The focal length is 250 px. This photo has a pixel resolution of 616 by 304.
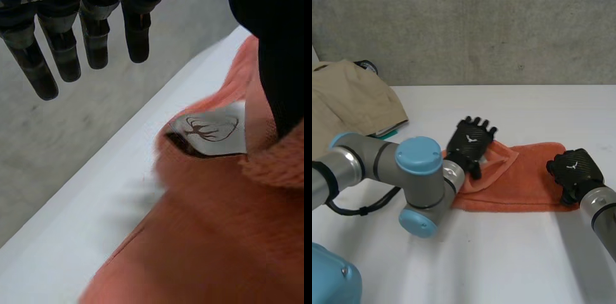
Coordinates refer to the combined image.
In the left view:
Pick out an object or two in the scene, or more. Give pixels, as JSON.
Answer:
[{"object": "towel", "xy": [226, 240]}, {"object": "white label", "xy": [211, 130]}]

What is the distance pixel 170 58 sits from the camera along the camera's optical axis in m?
0.78

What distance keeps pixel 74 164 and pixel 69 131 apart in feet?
0.25

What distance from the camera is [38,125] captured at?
536 millimetres

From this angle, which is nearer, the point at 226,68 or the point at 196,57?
the point at 226,68

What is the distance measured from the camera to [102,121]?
0.62 meters

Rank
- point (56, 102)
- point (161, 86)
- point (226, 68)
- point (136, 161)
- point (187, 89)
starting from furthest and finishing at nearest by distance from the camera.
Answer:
point (161, 86), point (56, 102), point (187, 89), point (226, 68), point (136, 161)

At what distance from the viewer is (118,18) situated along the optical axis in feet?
2.25

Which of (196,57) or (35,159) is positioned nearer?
(35,159)

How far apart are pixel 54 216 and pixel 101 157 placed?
0.17 meters

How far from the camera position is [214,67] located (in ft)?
1.55

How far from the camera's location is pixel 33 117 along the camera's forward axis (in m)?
0.53

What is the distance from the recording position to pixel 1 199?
0.48 meters

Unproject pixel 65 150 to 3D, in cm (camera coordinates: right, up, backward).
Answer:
(-19.9, 0.2, -56.1)

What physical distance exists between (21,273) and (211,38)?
2.969 feet

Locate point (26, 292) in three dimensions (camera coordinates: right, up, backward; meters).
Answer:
(-0.116, -0.131, -0.225)

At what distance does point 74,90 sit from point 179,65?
1.200ft

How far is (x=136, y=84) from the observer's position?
0.69 m
